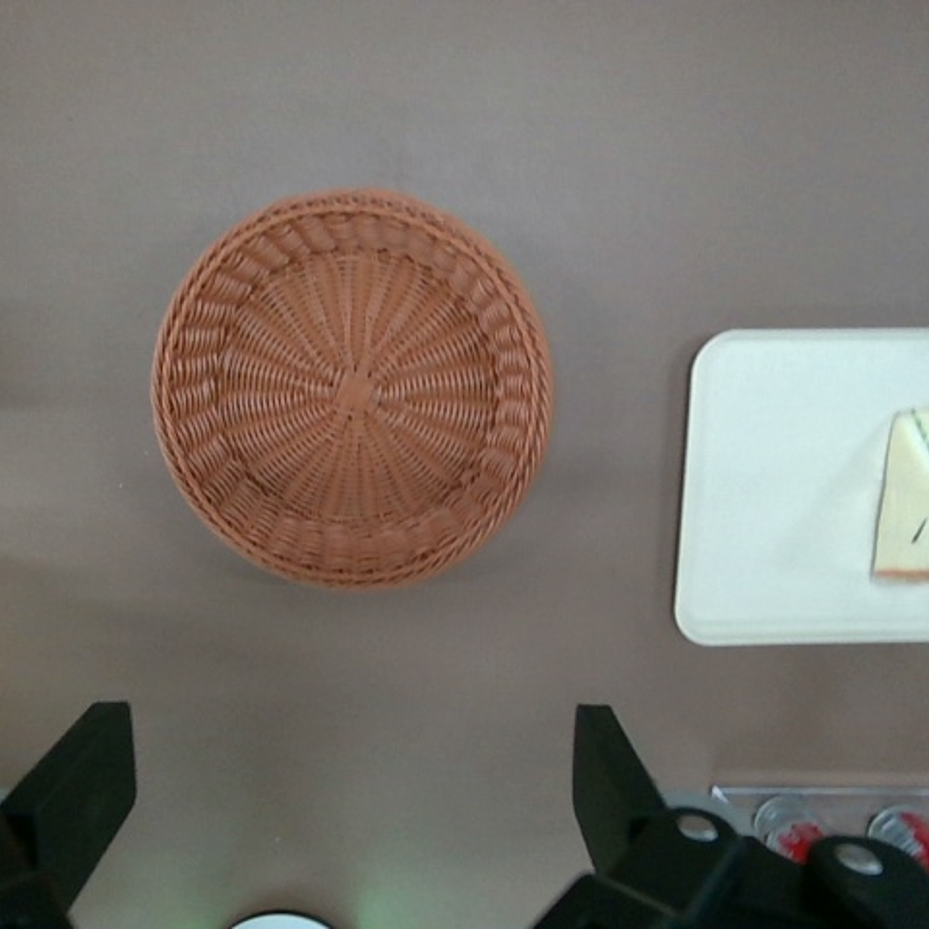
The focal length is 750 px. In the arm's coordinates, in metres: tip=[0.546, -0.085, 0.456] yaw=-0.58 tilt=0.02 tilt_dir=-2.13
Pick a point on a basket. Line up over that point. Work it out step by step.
Basket: pixel (353, 376)
Where the gripper would land: (396, 435)
Error right in the picture ≈ -0.033 m
Error up in the picture ≈ 0.047 m
Picture right, in the arm's axes = (cos(yaw), sin(yaw)) = (cos(-0.58), sin(-0.58)) = (0.836, -0.548)
Picture up, in the arm's axes = (-sin(yaw), cos(yaw)) = (0.548, 0.836)
Move = error right * picture right + error up * picture up = -0.033 * (0.836, -0.548) + 0.047 * (0.548, 0.836) = (-0.002, 0.057) m
Goal = tip + move = (0.546, -0.085) + (-0.002, 0.057) = (0.544, -0.028) m
Length of the move = sqrt((-0.002)^2 + 0.057^2) = 0.057 m
Already lined up (within 0.02 m)? 0.057 >= 0.02, so no
